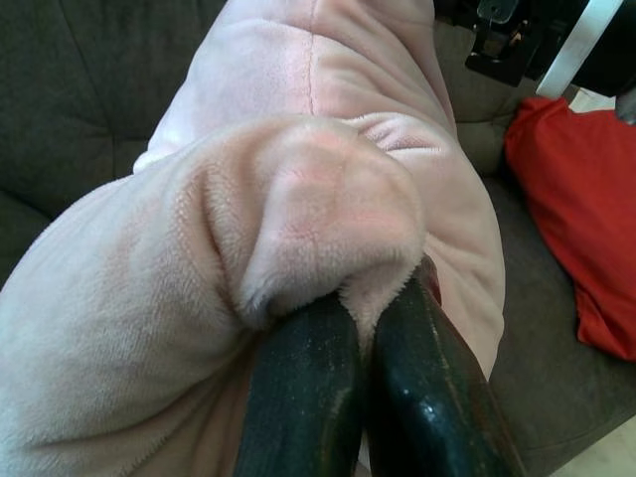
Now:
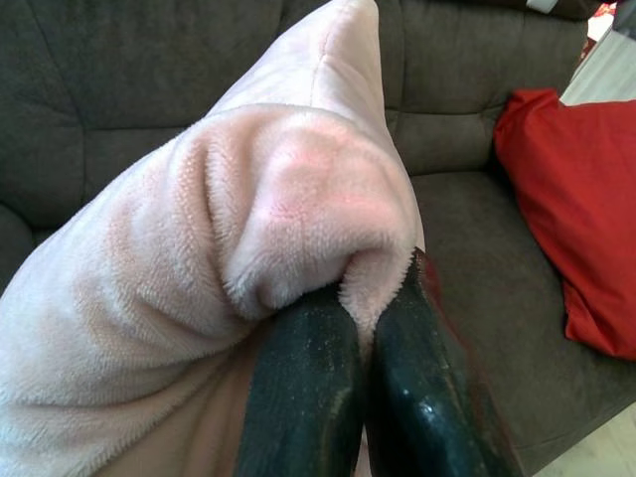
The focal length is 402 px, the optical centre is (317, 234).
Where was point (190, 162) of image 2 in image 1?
moved
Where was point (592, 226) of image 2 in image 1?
[603, 231]
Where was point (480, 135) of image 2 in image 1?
[491, 142]
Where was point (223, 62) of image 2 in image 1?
hidden
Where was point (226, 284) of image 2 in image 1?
moved
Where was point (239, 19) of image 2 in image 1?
hidden
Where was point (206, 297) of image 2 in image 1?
moved
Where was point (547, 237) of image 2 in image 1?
[558, 242]
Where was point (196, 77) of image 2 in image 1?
hidden
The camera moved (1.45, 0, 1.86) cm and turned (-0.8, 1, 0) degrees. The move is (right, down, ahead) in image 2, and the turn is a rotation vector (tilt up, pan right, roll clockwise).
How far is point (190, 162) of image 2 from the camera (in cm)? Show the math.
Match in image 1: it moved, so can't triangulate
Estimated depth ≈ 6.7 cm
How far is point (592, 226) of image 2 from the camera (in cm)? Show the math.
Match in image 1: (603, 231)
Lens distortion: small
Corrected for the turn = (603, 231) rotated by (0.8, -1, 0) degrees = (593, 225)
Disparity in x = 593 - 592 = 1 px, too small to triangulate
Estimated depth ≈ 64.6 cm
